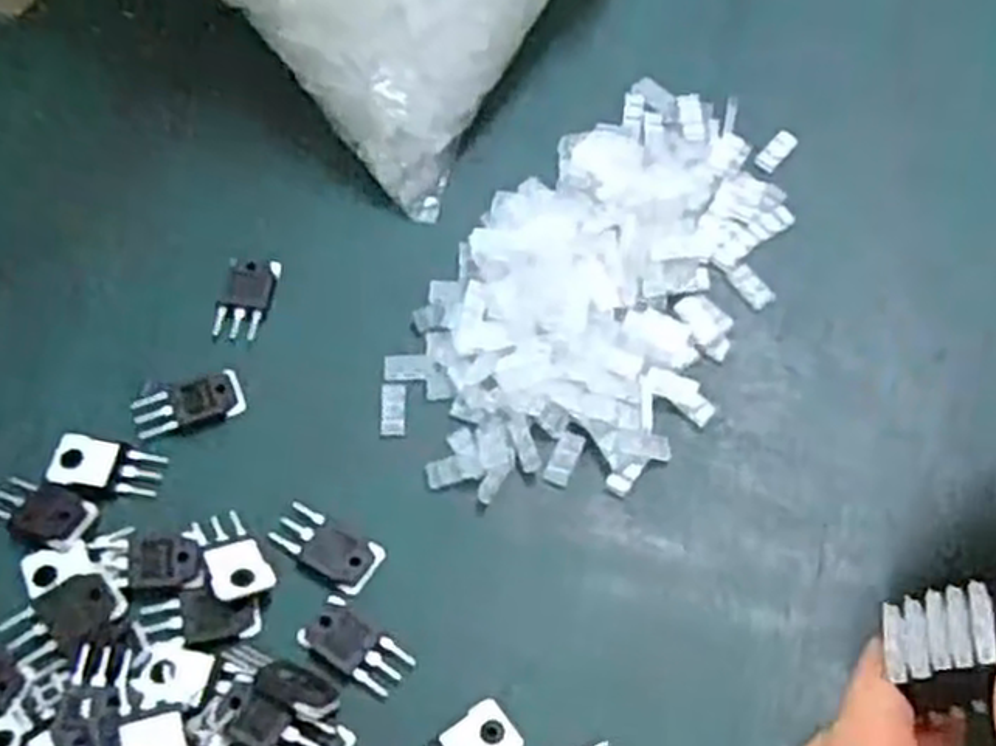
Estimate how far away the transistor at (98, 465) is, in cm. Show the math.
Edges: (52, 453), (160, 484)
Physical size ≈ 3.2 cm
Size in the image = √((160 − 52)² + (484 − 453)²) = 112 px
Focal length ≈ 1110 px
Distance from the camera = focal length × physical size ÷ size in the image = 1110 × 3.2 ÷ 112 = 31.7 cm
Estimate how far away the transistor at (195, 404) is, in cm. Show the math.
Edges: (132, 421), (244, 393)
Physical size ≈ 3.4 cm
Size in the image = √((244 − 132)² + (421 − 393)²) = 115 px
Distance from the camera = focal length × physical size ÷ size in the image = 1110 × 3.4 ÷ 115 = 32.8 cm
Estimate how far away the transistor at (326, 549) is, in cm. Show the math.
Edges: (276, 525), (373, 576)
Physical size ≈ 3.0 cm
Size in the image = √((373 − 276)² + (576 − 525)²) = 110 px
Distance from the camera = focal length × physical size ÷ size in the image = 1110 × 3.0 ÷ 110 = 30.3 cm
